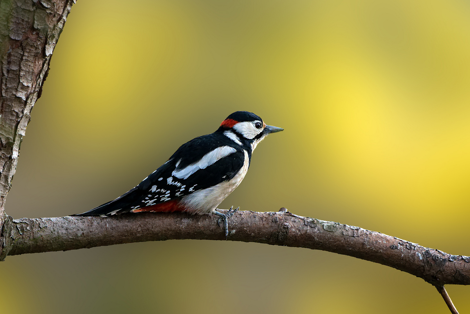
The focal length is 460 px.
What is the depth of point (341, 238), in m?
0.42
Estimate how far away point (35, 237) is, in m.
0.37
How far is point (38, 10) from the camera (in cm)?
31.2
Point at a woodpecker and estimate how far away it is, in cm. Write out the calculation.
Location: (198, 173)
Edges: (74, 215), (280, 128)
Span in pixels = √((280 − 74)² + (215 − 128)²) = 224 px
Actual span ≈ 21.3 cm
Depth = focal length × actual span ÷ span in pixels = 460 × 21.3 ÷ 224 = 43.7 cm
